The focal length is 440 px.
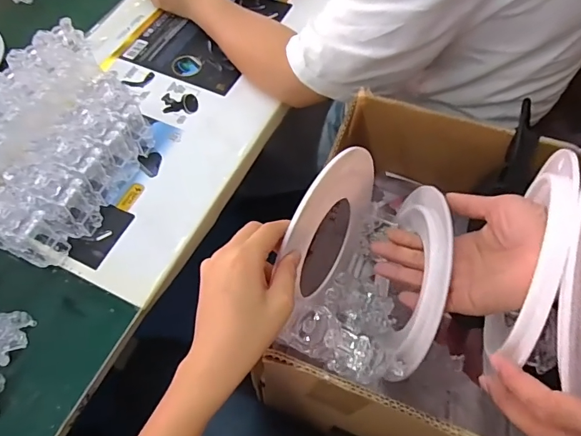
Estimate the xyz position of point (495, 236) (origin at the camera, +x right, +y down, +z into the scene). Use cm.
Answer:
(16.8, 1.6, 37.4)

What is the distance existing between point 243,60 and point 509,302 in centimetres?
47.1

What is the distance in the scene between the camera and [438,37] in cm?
49.9

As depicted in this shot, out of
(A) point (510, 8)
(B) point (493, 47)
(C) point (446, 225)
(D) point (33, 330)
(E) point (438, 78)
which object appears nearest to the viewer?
(C) point (446, 225)

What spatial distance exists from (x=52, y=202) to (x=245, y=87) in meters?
0.311

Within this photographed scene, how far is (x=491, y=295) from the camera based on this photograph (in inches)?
13.55

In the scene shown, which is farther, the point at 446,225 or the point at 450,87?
the point at 450,87

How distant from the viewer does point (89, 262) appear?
0.473 meters

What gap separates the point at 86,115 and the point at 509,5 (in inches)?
18.64

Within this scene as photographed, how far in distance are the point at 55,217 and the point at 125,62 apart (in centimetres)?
28.9

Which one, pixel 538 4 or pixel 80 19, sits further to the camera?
pixel 80 19

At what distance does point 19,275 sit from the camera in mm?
456

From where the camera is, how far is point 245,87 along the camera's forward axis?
617mm

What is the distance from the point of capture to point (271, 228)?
321 mm

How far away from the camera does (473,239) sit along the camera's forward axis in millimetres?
398

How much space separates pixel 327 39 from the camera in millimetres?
514

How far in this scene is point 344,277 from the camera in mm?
482

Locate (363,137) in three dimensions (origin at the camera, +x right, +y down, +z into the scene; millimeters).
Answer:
(90, -101, 559)

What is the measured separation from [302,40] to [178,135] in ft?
0.648

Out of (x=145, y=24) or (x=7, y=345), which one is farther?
(x=145, y=24)

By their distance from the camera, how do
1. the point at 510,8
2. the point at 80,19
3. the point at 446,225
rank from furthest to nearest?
the point at 80,19 > the point at 510,8 > the point at 446,225

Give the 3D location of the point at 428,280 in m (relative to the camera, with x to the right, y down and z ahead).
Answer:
(0.117, 0.054, 0.381)

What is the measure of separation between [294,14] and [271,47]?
119mm
